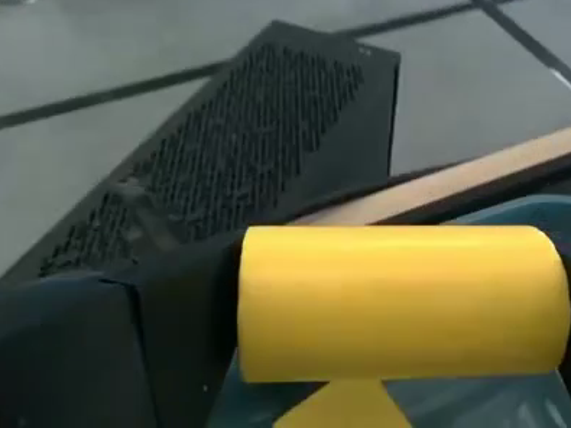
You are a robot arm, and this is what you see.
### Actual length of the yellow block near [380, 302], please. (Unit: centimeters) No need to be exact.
6 centimeters

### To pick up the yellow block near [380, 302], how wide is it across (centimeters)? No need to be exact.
3 centimeters

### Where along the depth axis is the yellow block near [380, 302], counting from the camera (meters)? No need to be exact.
0.09 meters

